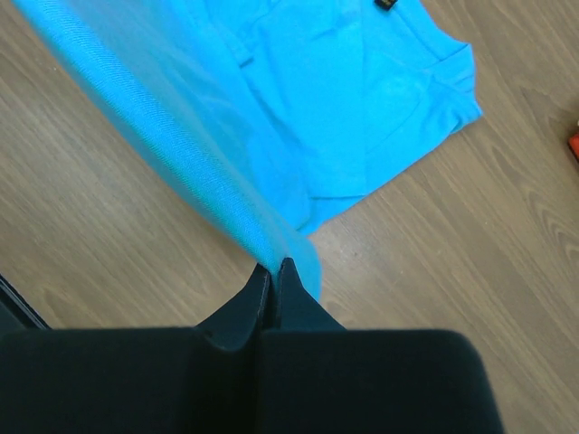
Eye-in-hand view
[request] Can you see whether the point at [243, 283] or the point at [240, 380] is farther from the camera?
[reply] the point at [243, 283]
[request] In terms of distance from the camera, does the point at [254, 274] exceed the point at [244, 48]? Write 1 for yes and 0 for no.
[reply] 0
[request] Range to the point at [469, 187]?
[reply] Close to 12.9 in.
